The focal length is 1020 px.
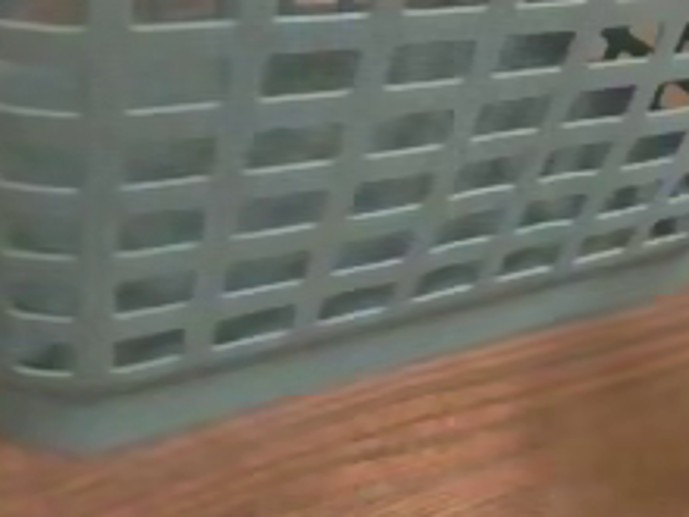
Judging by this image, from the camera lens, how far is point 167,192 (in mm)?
275

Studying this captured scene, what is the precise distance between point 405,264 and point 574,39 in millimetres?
96

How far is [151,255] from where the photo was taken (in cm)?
28.9

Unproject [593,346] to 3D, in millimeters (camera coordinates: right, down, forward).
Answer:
(101, 35, 418)

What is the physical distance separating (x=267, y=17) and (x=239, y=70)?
0.054 ft

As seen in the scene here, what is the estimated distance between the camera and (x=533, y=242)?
37.1cm

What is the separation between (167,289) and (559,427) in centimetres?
16.0

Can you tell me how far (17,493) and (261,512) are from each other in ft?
0.244

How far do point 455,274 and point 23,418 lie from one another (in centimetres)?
15.6

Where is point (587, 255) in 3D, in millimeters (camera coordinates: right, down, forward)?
(96, -2, 405)

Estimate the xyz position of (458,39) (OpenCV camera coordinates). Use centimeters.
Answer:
(3.2, -6.1, 28.0)

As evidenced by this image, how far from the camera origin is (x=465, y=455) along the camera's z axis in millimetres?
359

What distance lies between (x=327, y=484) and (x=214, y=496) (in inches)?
1.45

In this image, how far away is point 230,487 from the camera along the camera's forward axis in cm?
33.2

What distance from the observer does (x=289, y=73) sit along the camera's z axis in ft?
0.918

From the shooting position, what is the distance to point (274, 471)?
339mm

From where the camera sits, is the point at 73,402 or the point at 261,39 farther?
the point at 73,402

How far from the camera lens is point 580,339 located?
1.380 feet

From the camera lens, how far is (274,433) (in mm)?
353
